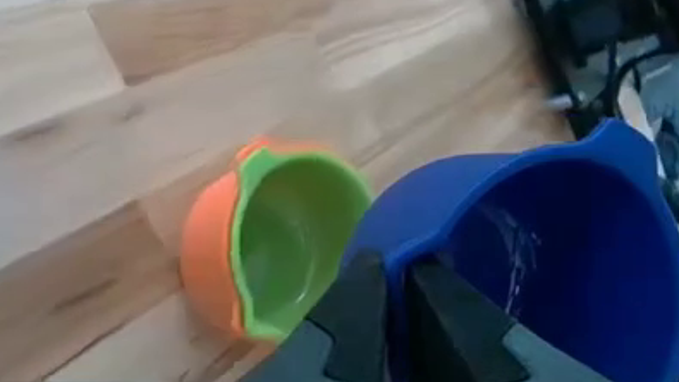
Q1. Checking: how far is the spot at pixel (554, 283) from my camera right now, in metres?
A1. 0.15

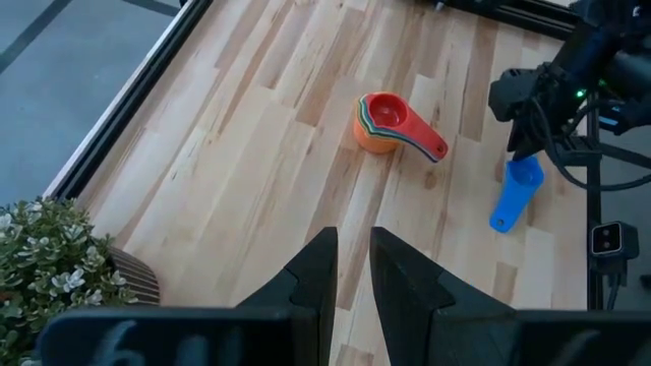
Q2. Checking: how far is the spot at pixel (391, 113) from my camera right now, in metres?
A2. 0.50

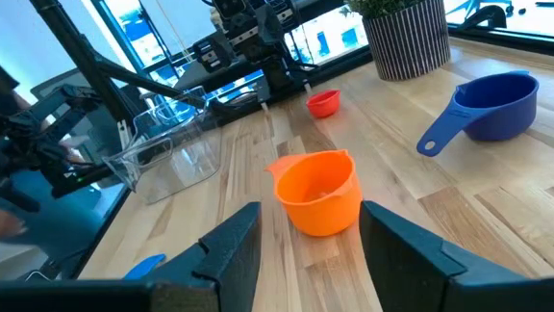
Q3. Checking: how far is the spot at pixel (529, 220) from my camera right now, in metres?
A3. 0.24

